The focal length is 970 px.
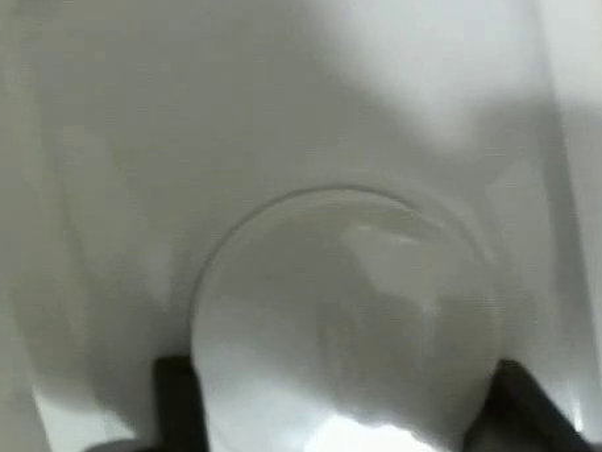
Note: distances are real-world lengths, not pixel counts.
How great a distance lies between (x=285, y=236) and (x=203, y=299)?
1.8cm

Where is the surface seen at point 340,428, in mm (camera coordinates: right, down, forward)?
(7, 35, 169)

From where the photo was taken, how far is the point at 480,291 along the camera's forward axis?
0.552 feet

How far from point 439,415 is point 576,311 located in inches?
1.38

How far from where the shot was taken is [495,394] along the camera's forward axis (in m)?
0.161

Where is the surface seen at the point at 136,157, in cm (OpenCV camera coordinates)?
(-2.8, -1.2, 16.5)

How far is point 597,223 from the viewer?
184 millimetres

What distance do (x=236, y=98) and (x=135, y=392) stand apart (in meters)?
0.055

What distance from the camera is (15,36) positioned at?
0.157m

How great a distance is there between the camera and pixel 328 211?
6.49 inches

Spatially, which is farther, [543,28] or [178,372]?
[543,28]

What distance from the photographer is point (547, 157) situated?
0.592 feet

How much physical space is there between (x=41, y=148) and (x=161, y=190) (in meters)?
0.022

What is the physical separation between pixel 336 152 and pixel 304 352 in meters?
0.035

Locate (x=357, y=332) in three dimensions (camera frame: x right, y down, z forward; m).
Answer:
(0.009, 0.018, 0.167)

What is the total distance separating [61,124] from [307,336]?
5.5cm

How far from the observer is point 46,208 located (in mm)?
164

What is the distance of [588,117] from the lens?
0.181m

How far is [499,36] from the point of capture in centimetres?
17.4
